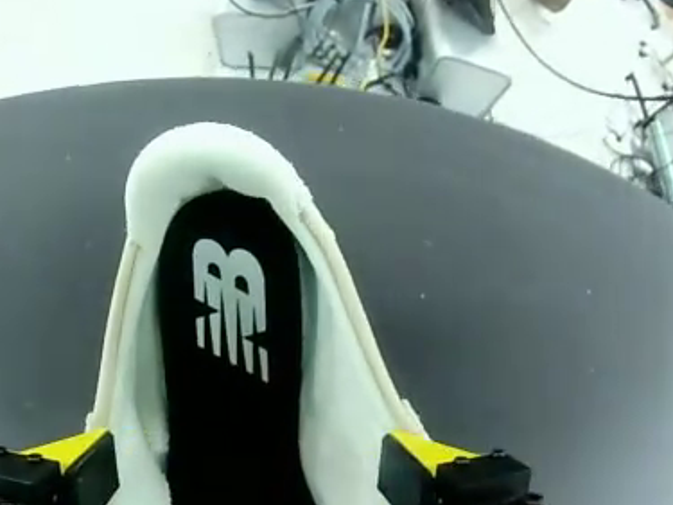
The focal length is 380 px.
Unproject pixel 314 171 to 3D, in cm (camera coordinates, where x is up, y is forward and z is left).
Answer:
(4.7, 21.7, 1.1)

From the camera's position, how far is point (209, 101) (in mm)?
218

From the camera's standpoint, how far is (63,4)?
3.530ft

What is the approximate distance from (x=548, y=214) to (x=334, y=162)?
0.156m

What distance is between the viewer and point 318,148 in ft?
0.724

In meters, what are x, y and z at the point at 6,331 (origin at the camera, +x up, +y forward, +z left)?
(-0.045, 0.163, 0.199)

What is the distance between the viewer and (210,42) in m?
1.096

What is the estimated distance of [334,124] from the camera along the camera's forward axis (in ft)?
0.744

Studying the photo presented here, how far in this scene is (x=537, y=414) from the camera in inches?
8.12

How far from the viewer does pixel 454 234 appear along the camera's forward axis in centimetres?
22.2

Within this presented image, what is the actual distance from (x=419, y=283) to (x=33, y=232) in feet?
0.777

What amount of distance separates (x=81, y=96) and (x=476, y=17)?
1019mm

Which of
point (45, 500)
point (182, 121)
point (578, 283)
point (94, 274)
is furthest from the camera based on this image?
point (578, 283)

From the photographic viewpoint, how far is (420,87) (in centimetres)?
96.0

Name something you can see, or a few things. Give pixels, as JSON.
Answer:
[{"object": "black insole", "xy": [232, 392]}]

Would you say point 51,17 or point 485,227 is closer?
point 485,227

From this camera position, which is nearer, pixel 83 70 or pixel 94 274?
pixel 94 274

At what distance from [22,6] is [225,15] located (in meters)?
1.369
